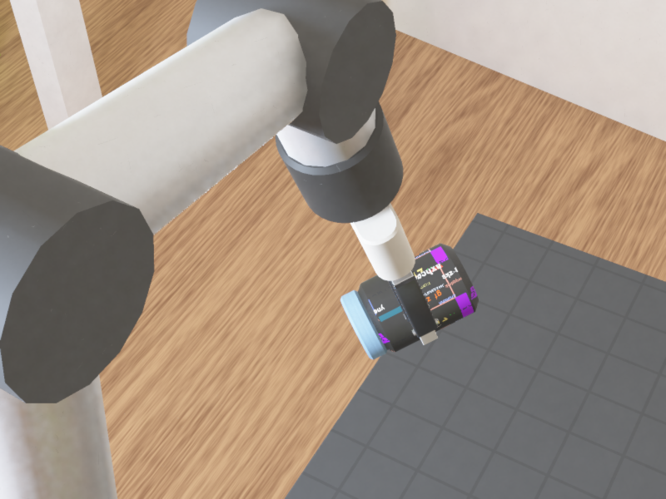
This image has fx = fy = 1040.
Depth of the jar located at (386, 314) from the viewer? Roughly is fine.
About 0.8 m.

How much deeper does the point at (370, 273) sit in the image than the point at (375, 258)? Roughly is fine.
About 1.8 m.

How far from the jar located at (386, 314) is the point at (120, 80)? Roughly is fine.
About 2.4 m.

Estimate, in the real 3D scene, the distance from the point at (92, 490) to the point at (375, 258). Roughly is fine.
About 0.3 m.

